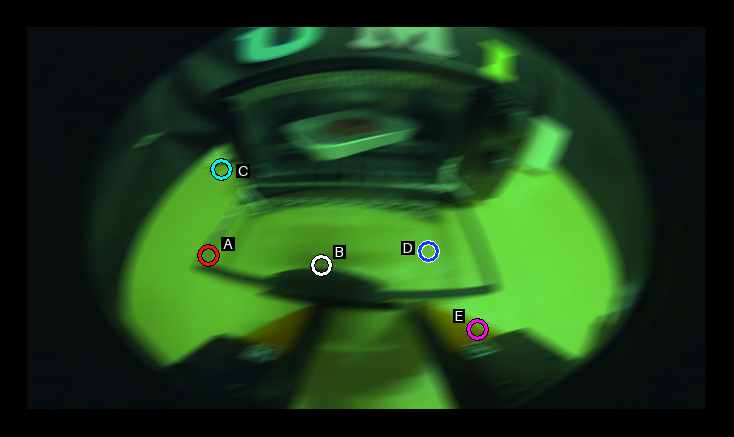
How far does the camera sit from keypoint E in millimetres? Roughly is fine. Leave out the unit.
82
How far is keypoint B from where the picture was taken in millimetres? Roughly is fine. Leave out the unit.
181
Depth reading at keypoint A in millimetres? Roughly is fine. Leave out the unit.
180
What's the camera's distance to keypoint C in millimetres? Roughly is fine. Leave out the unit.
345
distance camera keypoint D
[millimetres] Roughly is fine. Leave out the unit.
192
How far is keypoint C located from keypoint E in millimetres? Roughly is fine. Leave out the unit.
532
